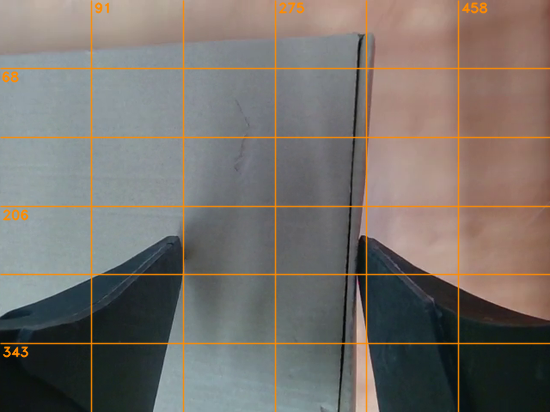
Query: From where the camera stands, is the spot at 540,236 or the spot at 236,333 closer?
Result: spot at 236,333
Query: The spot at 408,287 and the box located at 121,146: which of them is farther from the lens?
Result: box located at 121,146
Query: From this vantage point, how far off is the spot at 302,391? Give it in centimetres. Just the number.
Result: 14.0
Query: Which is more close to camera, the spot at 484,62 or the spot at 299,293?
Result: spot at 299,293
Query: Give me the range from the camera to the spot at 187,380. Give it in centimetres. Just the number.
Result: 15.0
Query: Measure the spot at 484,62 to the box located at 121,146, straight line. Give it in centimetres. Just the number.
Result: 23.1
